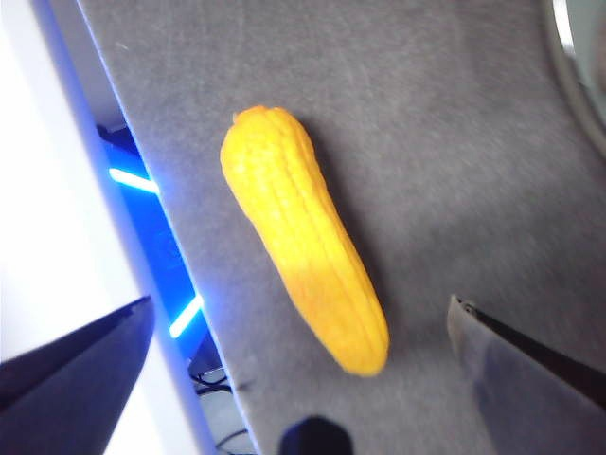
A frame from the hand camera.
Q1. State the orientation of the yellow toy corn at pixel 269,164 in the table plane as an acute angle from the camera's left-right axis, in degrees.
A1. 64

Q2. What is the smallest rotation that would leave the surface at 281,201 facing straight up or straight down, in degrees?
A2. 5

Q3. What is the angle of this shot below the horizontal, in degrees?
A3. 86

